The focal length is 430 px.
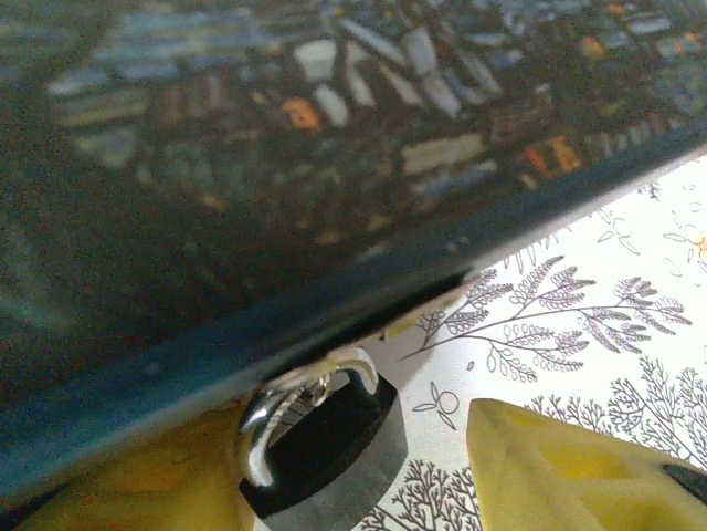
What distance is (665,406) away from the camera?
0.134 metres

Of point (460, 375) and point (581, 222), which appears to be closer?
point (460, 375)

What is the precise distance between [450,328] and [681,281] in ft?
0.326

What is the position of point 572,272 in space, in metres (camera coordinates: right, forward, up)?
(0.071, 0.140, -0.002)

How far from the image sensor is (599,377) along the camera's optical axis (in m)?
0.130

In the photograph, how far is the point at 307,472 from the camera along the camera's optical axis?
0.247 ft

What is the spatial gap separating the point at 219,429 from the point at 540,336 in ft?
0.311

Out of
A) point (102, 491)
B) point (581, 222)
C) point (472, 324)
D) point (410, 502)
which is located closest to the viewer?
point (102, 491)

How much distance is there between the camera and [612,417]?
4.97 inches

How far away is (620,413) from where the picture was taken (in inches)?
5.02

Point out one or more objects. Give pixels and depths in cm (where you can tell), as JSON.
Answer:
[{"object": "silvery shackle", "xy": [266, 425]}, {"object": "small black padlock", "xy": [326, 454], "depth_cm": 7.8}, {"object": "blue painted tin", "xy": [277, 166]}]

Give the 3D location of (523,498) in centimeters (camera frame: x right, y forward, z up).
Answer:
(2.5, 6.4, -3.5)

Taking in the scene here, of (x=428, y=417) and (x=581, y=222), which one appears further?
(x=581, y=222)

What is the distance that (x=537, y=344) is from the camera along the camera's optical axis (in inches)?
5.00

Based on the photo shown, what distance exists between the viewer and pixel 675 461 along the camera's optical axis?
0.211ft

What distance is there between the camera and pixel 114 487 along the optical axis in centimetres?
6.2

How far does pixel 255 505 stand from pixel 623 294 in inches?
5.23

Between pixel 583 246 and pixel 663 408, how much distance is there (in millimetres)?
56
